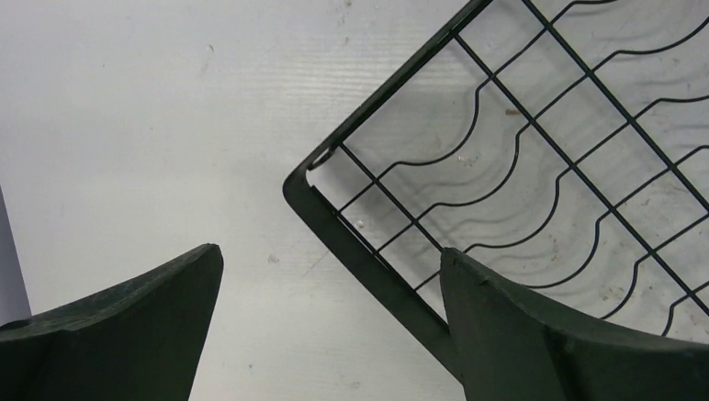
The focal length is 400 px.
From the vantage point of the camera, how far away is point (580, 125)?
0.248m

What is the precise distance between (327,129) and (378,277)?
10.4cm

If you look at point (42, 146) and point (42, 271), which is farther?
point (42, 271)

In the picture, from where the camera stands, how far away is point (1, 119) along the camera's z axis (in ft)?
0.984

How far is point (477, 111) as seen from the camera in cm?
25.4

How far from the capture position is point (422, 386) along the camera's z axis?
0.303m

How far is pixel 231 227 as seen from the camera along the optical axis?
295 mm

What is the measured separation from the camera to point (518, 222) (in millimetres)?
266

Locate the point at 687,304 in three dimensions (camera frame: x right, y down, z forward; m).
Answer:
(0.219, 0.068, 0.263)

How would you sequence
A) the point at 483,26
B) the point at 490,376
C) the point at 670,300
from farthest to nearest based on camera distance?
1. the point at 670,300
2. the point at 483,26
3. the point at 490,376

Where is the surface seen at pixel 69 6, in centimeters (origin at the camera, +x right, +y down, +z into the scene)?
(-20.0, -13.6, 27.3)

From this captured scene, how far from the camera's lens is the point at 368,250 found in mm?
274

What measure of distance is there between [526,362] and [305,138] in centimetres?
21.9

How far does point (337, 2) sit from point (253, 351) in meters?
0.266

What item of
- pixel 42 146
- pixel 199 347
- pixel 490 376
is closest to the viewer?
pixel 490 376

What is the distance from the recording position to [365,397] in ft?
1.026

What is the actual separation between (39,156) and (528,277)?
37.9 centimetres

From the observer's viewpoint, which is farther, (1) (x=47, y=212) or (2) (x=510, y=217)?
(1) (x=47, y=212)

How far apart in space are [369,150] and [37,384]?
8.92 inches

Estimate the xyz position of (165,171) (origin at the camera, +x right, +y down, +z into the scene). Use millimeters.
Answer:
(-141, -22, 291)

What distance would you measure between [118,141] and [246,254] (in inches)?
5.01

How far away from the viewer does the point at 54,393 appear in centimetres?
6.3

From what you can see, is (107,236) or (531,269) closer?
(531,269)
